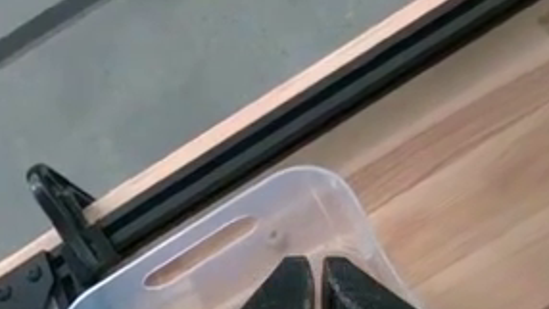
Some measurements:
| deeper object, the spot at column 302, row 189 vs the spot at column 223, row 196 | the spot at column 223, row 196 |
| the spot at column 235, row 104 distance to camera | 1.381 metres |
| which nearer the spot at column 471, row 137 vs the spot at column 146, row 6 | the spot at column 471, row 137 |
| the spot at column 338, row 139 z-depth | 0.346 metres |
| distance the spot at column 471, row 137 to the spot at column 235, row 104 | 1.076 metres |
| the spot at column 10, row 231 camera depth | 1.417 metres |
